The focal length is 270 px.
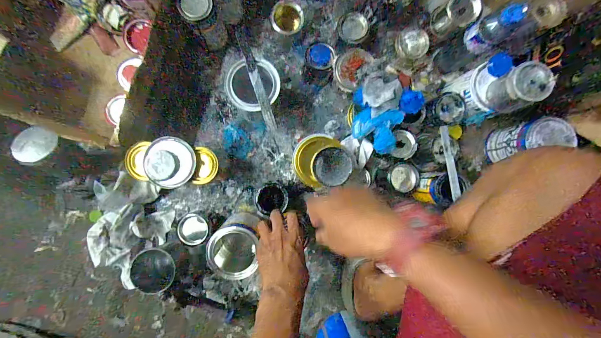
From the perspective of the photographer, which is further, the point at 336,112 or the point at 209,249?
the point at 336,112

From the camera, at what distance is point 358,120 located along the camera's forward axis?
0.574 metres

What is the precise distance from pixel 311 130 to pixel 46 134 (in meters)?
0.525

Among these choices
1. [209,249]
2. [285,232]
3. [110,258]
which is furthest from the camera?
[110,258]

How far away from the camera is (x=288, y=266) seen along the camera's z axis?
1.429 feet

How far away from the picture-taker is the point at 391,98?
0.554 metres

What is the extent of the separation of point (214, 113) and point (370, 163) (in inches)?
15.13

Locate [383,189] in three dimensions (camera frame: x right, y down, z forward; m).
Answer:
(0.187, 0.047, 0.615)

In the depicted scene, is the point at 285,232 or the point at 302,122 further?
the point at 302,122

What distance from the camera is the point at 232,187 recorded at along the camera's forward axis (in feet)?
2.184

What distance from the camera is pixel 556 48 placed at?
1.762ft

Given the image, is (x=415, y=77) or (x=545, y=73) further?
(x=415, y=77)

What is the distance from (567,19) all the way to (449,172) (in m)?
0.347

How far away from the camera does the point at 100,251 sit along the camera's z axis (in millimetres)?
592

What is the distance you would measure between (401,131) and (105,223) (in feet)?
2.219

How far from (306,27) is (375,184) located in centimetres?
41.8

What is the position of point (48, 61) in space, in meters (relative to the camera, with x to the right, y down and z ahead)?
(-0.528, -0.225, 0.573)

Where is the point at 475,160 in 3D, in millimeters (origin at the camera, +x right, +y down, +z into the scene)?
(443, -21, 694)

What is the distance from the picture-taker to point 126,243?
605 mm

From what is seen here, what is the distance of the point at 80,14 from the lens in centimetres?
61.1

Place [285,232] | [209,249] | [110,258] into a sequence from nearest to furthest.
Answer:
1. [285,232]
2. [209,249]
3. [110,258]

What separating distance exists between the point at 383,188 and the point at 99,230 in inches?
24.79

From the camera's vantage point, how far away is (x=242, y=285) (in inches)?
26.45
